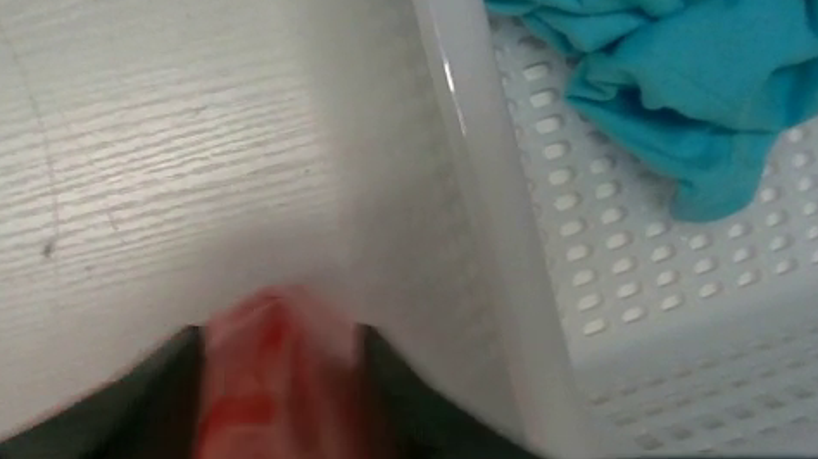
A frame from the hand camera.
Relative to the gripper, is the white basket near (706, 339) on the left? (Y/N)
N
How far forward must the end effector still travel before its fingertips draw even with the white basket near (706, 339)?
~0.060 m
